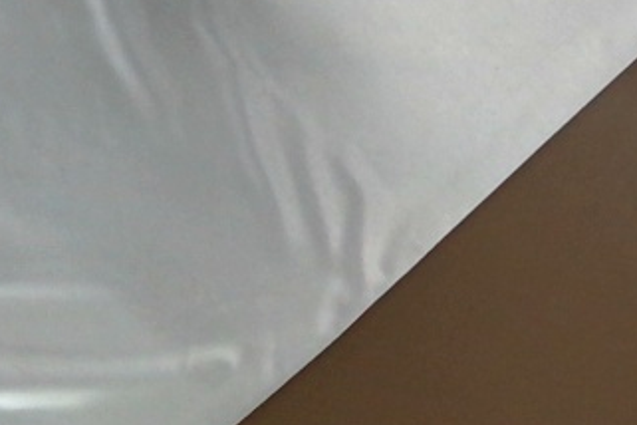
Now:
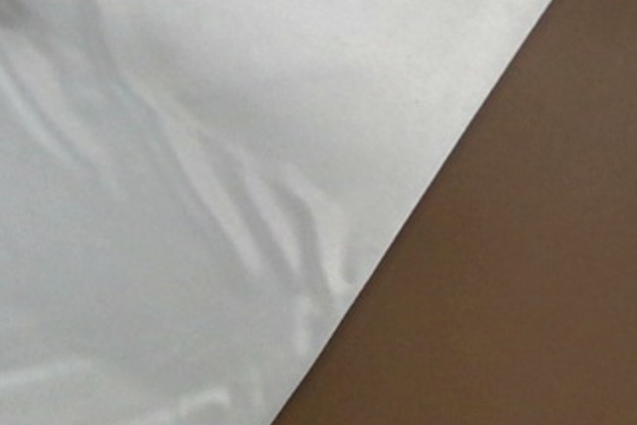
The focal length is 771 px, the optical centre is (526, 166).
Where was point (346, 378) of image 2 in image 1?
[358, 365]
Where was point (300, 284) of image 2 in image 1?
[336, 265]
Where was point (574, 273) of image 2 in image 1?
[604, 314]
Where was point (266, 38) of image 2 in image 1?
[363, 17]
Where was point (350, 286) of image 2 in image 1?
[384, 278]
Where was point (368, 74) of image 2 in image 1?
[453, 75]
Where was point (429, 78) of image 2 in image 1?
[512, 93]
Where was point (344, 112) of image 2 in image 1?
[420, 107]
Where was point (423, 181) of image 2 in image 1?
[481, 192]
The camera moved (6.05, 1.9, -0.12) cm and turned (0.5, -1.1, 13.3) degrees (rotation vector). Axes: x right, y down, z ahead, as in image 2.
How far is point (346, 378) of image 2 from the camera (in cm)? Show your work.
Match in image 1: (358, 365)
Lens distortion: small
Without the rotation = (358, 365) rotated by (-0.5, 1.1, -13.3) degrees = (424, 403)
Shift in x = 424 - 346 = 78 px
Pixels from centre = 424 - 526 = -102 px
Depth = (focal length * move right - pixels from centre * move ahead) / shift = (771 * 6.05 - (-102) * (-0.12)) / 78 = (4664.55 - 12.24) / 78 = 4652.31 / 78 = 59.6 cm
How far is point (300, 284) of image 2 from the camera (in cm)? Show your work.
Match in image 1: (336, 265)
Lens distortion: small
Without the rotation = (336, 265) rotated by (-0.5, 1.1, -13.3) degrees = (380, 311)
Shift in x = 380 - 300 = 80 px
Pixels from centre = 380 - 526 = -146 px
Depth = (focal length * move right - pixels from centre * move ahead) / shift = (771 * 6.05 - (-146) * (-0.12)) / 80 = (4664.55 - 17.52) / 80 = 4647.03 / 80 = 58.1 cm
